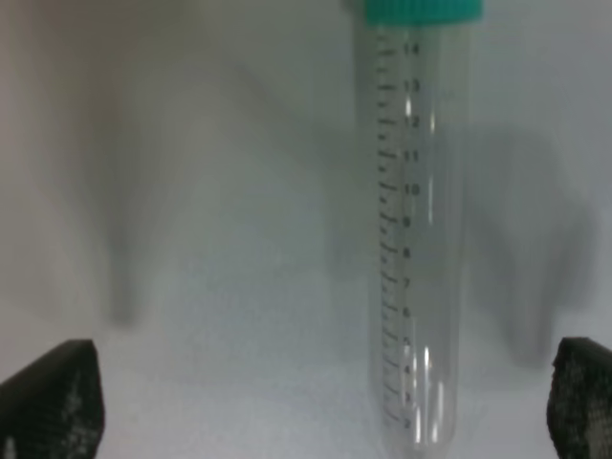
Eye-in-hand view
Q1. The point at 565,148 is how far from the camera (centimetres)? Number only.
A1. 12.5

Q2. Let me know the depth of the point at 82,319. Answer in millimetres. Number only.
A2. 139

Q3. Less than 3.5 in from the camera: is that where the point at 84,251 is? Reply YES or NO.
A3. NO.

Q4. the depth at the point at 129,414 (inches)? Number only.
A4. 5.6

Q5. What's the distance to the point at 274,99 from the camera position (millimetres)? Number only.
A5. 126

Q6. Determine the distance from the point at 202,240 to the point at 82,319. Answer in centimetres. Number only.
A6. 3.5

